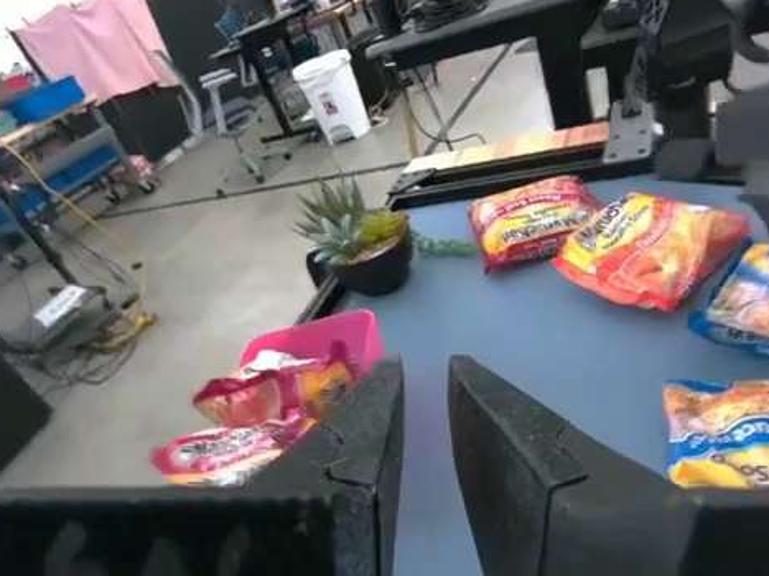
Q: How much does the white bin measure along its longest side?
A: 632 millimeters.
Q: Report the point-to-point distance between the red-and-yellow noodle packet seen at column 656, row 241 and the white bin seen at column 326, row 81.
A: 3874 millimeters.
Q: Not the length, the width: how wide is the white bin?
A: 382 millimeters.
Q: Which is farther away in this picture, the white bin or the red-and-yellow noodle packet seen at column 656, row 241?
A: The white bin.
